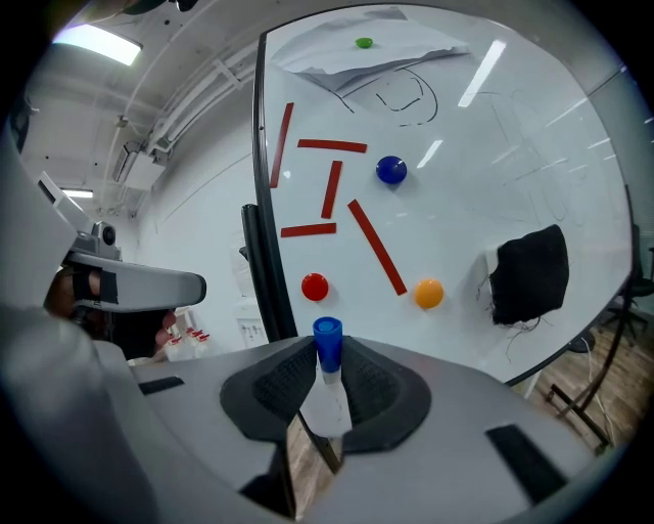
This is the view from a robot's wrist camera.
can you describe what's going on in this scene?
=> a gripper is facing a large white board with several red strips, a few colored balls and a bunched-up black cloth on it. there's also a sheet of paper with a small green object near the far edge, plus some faint marker doodles. the room around it has white walls and bright ceiling lights.
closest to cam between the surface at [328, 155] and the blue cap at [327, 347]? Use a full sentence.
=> Checking the surface at [328, 155] against the blue cap at [327, 347], the one with less depth is the blue cap at [327, 347].
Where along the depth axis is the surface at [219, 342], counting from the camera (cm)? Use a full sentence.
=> The picture puts the surface at [219, 342] at a depth of 151.0 cm.
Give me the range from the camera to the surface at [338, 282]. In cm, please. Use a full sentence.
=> Seen from the camera, the surface at [338, 282] lies at a depth of 15.9 cm.
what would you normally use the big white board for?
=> writing and drawing with markers
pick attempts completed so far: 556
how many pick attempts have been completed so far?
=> 556 pick attempts
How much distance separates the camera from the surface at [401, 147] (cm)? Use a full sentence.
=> Judging by eye, the surface at [401, 147] is 13.1 cm from the camera.
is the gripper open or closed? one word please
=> closed
